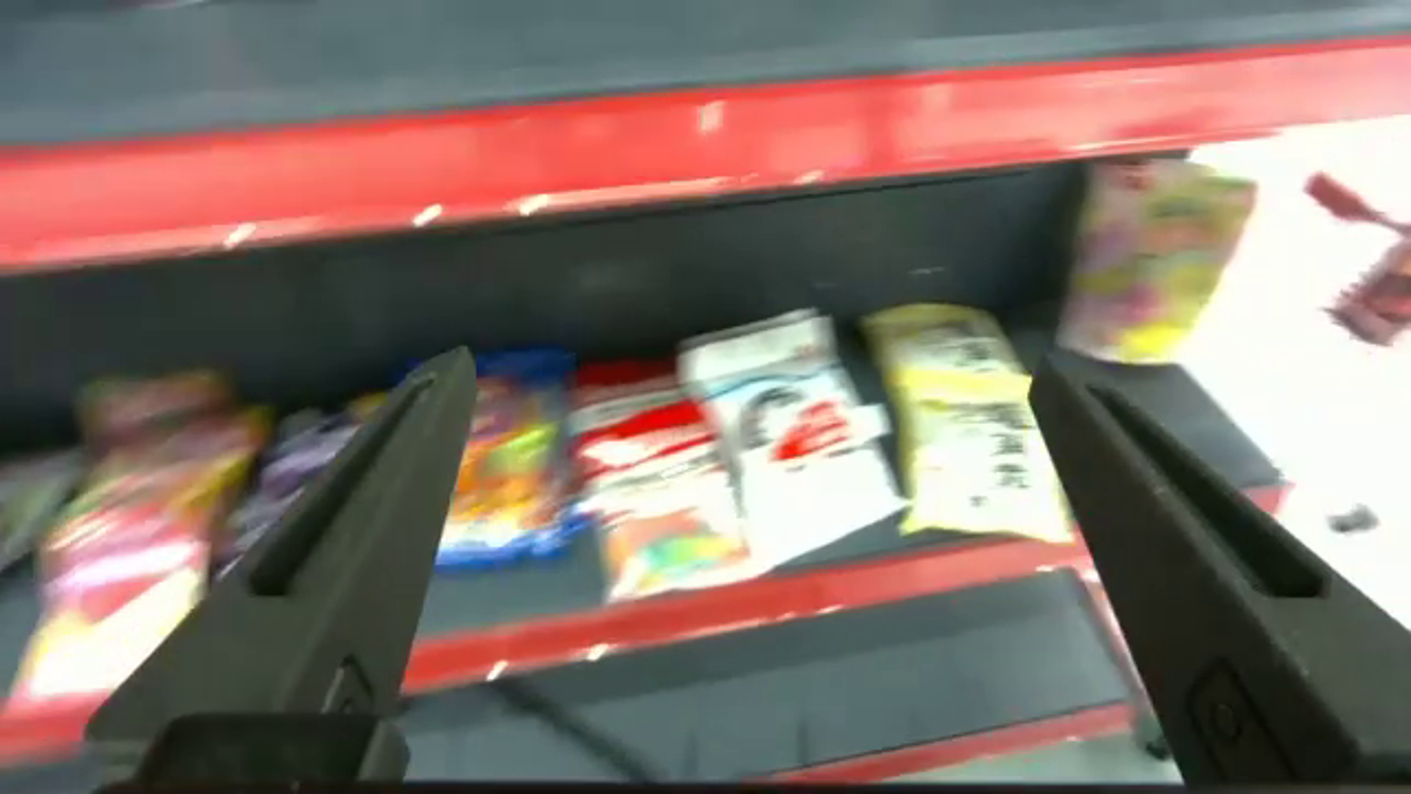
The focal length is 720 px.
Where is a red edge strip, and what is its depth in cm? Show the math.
Location: (208, 190)
Opposite edges: (698, 90), (709, 194)
Apparent size = √((709 − 698)² + (194 − 90)²) = 105 px
Real size ≈ 4.1 cm
Depth = focal length × real size / apparent size = 720 × 4.1 / 105 = 28.1 cm
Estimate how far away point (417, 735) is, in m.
0.89
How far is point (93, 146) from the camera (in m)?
0.27
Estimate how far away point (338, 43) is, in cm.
33.1
